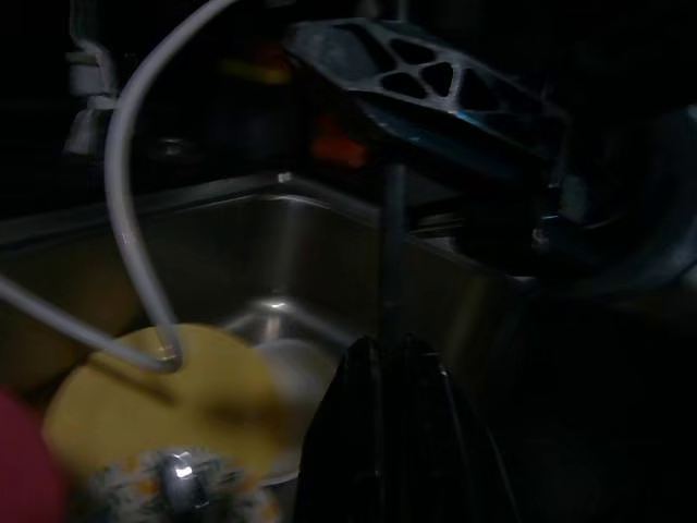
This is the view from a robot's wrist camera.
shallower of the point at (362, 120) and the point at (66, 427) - The point at (362, 120).
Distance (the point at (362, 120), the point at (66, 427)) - 413 mm.
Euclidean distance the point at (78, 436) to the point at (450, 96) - 421 mm.
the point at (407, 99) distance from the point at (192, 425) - 413 mm.
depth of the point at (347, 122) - 97 mm.
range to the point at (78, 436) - 374 mm.
